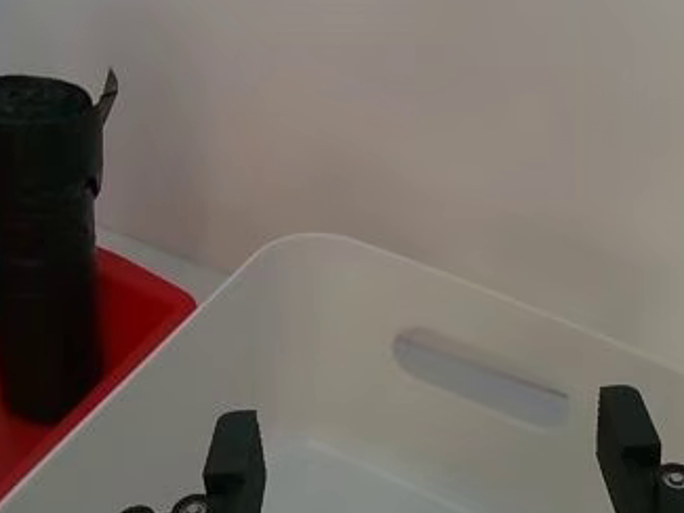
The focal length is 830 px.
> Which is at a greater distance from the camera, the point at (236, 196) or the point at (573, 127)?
The point at (236, 196).
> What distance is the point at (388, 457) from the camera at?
15.4 inches.
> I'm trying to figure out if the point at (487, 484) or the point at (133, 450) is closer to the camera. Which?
The point at (133, 450).
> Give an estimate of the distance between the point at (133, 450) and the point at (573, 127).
8.7 inches.
